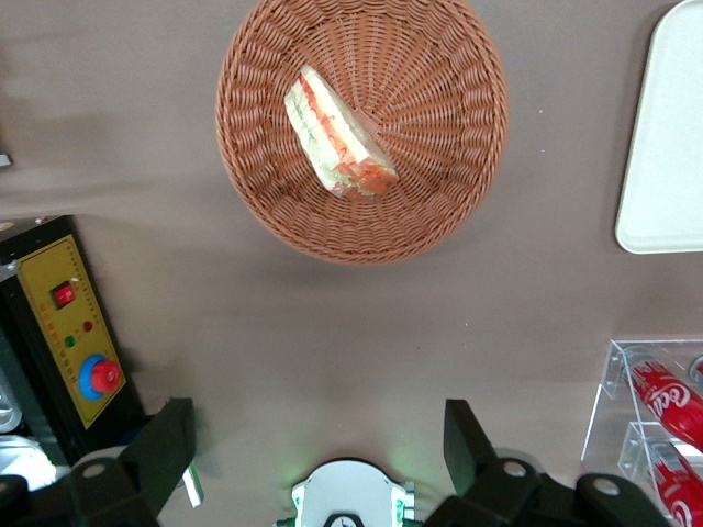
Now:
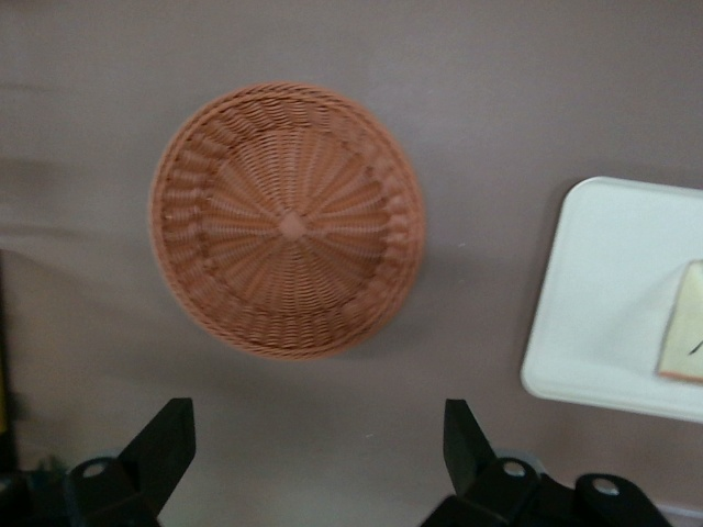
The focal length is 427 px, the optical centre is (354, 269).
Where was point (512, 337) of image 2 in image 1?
[602, 199]
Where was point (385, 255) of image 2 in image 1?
[464, 137]
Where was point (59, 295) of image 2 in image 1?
[142, 249]
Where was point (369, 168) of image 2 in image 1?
[435, 44]
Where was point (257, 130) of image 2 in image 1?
[308, 27]
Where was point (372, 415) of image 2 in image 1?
[468, 304]
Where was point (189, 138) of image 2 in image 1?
[244, 50]
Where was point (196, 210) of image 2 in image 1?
[261, 130]
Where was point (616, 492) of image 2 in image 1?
on the gripper
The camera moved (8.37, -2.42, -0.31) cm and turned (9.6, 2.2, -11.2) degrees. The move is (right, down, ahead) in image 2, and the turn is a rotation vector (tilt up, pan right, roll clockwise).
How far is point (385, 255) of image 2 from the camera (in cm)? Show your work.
Match in image 1: (464, 137)
Lens distortion: small
Corrected for the turn = (464, 137) rotated by (-9.6, -2.2, 11.2) degrees = (459, 234)
Disparity in x = 459 − 385 = 74 px
Pixels from centre = 459 − 354 = 105 px
Depth = (focal length × move right − pixels from centre × move ahead) ÷ disparity = (427 × 8.37 − 105 × (-0.31)) ÷ 74 = (3573.99 − (-32.55)) ÷ 74 = 3606.54 ÷ 74 = 48.7 cm
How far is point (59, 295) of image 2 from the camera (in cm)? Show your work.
Match in image 1: (142, 249)
Lens distortion: small
Corrected for the turn = (142, 249) rotated by (-9.6, -2.2, 11.2) degrees = (123, 277)
Disparity in x = 123 − 59 = 64 px
Pixels from centre = 123 − 354 = -231 px
Depth = (focal length × move right − pixels from centre × move ahead) ÷ disparity = (427 × 8.37 − (-231) × (-0.31)) ÷ 64 = (3573.99 − 71.61) ÷ 64 = 3502.38 ÷ 64 = 54.7 cm
